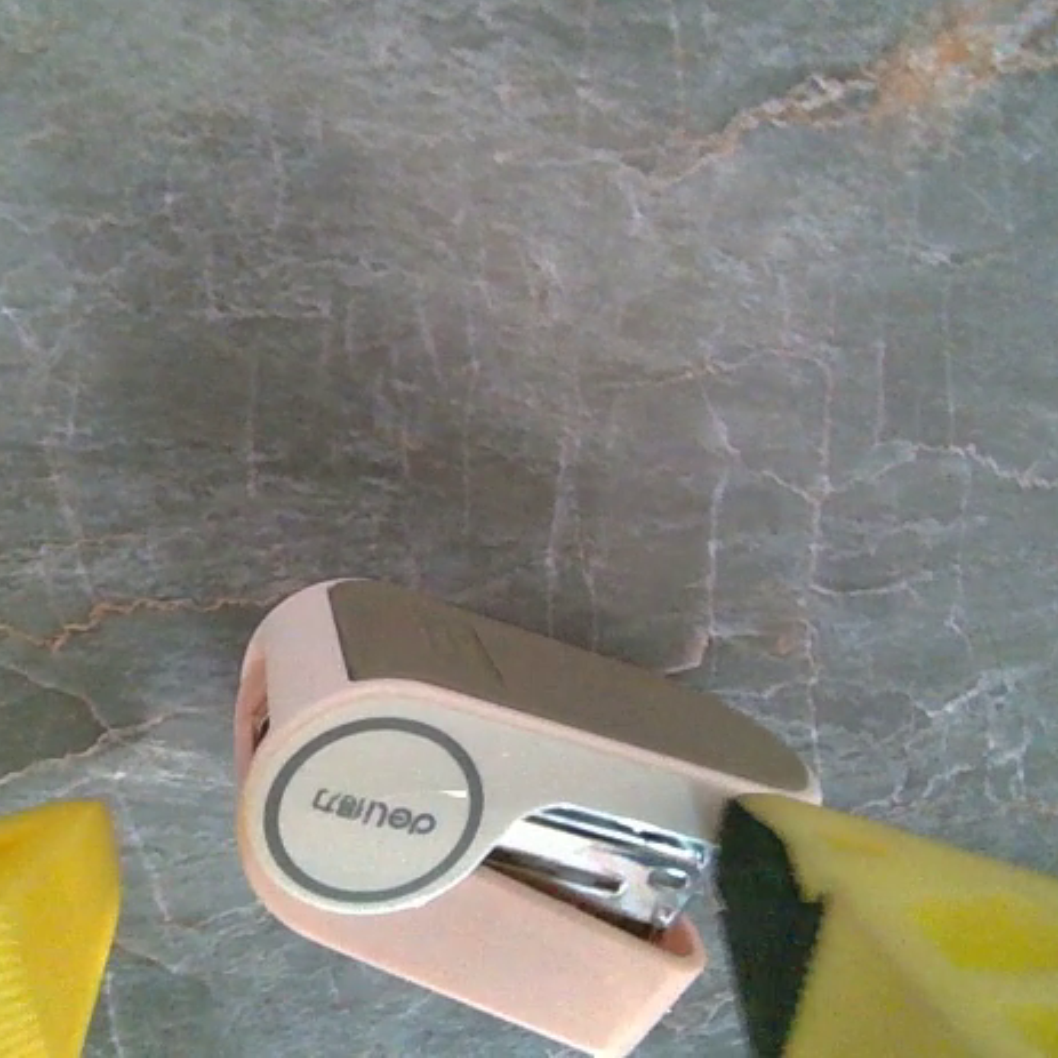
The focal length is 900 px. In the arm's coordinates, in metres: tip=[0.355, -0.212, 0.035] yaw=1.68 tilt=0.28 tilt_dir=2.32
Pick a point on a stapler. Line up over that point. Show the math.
Stapler: pixel (481, 800)
Spot straight below the gripper: (411, 844)
Offset right in the picture ~ 0.006 m
Offset up in the picture ~ 0.008 m
Picture right, in the arm's axes = (cos(yaw), sin(yaw)) = (cos(1.68), sin(1.68)) = (-0.109, 0.994)
Picture up, in the arm's axes = (-sin(yaw), cos(yaw)) = (-0.994, -0.109)
Move = offset right * picture right + offset up * picture up = 0.006 * (-0.109, 0.994) + 0.008 * (-0.994, -0.109) = (-0.009, 0.005) m
Goal = tip + move = (0.355, -0.212) + (-0.009, 0.005) = (0.346, -0.207) m
Distance to move = sqrt((-0.009)**2 + 0.005**2) = 0.010 m
Lined up to begin with (within 0.02 m)? 0.010 < 0.02, so yes
